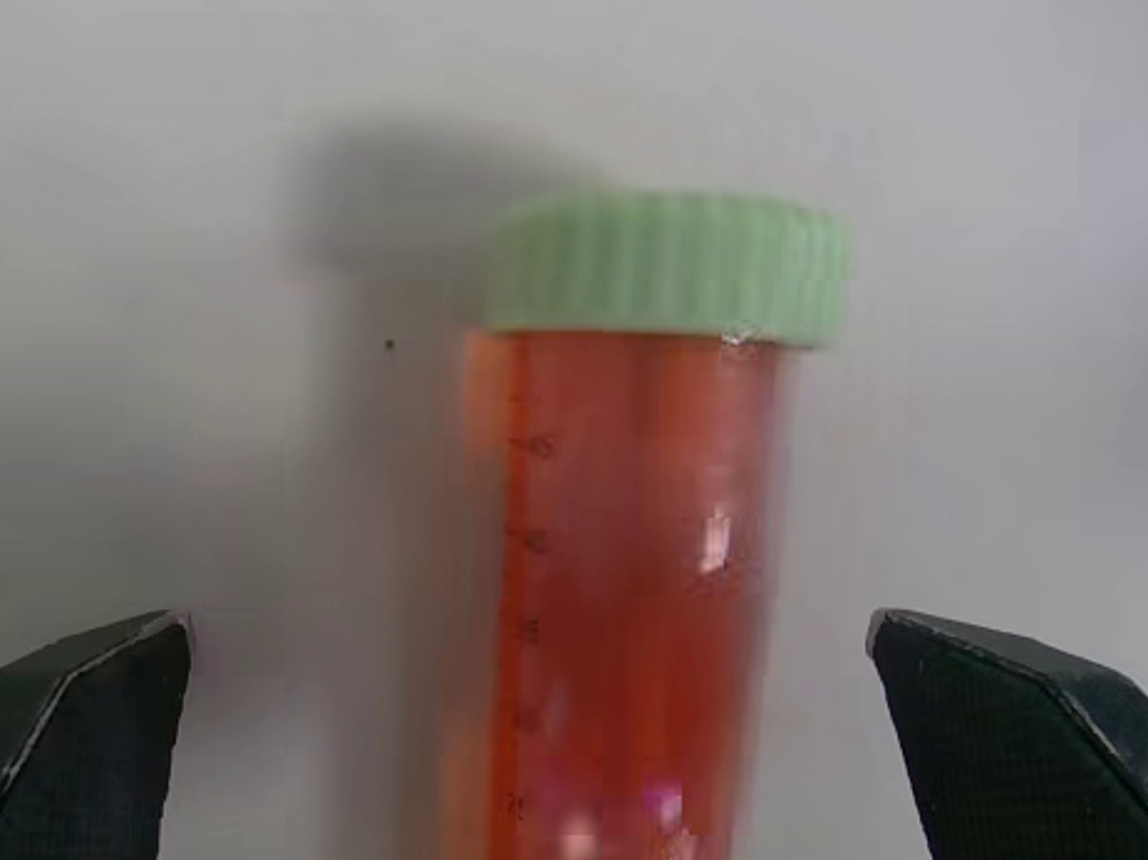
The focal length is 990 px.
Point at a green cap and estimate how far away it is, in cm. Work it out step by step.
Position in the image: (583, 261)
Endpoints: (665, 331), (671, 195)
Size in pixels = sqrt((671 - 665)**2 + (331 - 195)**2) = 136 px
True size ~ 1.2 cm
Distance from the camera = focal length * true size / size in pixels = 990 * 1.2 / 136 = 8.7 cm
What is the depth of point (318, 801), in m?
0.116
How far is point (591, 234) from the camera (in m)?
0.091
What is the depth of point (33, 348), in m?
0.100
